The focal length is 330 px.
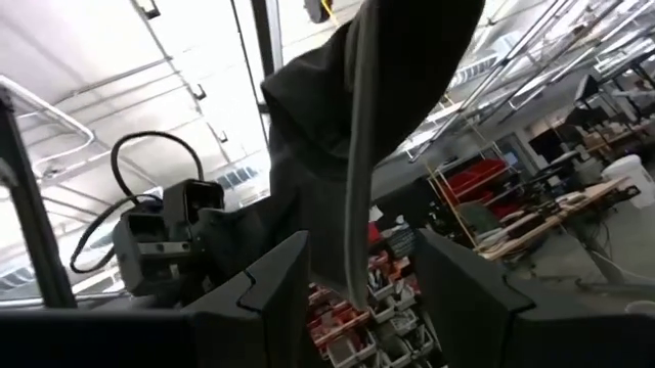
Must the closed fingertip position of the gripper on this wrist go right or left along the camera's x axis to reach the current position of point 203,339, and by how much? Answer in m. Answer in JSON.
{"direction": "left", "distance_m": 0.024}

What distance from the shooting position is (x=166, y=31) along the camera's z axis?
2.281m

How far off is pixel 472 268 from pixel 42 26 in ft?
8.703

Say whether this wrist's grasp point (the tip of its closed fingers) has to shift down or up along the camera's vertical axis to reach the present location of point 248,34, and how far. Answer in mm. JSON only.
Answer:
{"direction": "up", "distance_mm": 749}

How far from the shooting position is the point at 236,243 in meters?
0.269

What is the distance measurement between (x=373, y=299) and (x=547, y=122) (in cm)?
497.8

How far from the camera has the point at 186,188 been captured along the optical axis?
11.65 inches

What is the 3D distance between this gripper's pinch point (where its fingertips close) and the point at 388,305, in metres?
2.272

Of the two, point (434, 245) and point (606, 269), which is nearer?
point (434, 245)

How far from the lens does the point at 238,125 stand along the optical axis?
144.85 inches

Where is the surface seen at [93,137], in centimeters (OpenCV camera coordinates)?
(-203.1, -42.3, 281.2)

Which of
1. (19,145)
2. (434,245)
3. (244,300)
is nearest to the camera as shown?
(244,300)

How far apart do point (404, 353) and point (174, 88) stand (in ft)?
8.946

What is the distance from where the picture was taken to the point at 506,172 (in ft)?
17.309

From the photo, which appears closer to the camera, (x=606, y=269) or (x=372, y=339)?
(x=372, y=339)

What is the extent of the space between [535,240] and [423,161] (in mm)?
3465

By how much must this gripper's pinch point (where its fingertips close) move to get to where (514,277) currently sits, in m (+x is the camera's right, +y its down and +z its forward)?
(0.029, 0.001, -0.039)

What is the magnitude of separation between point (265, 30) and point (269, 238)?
5.014 feet

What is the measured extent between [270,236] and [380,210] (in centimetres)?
529.3

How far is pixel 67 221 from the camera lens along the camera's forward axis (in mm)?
3693

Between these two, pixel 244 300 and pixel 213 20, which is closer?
pixel 244 300

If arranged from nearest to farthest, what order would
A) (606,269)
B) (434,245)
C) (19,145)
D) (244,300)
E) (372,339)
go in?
(244,300), (434,245), (19,145), (372,339), (606,269)

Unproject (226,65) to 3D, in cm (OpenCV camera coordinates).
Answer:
(-88.4, -104.3, 283.4)

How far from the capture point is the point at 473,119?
5.746 metres

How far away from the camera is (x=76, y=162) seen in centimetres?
299.4

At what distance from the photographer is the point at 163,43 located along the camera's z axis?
2.353 meters

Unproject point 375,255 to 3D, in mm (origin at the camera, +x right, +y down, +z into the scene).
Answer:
(331, 494, 2368)
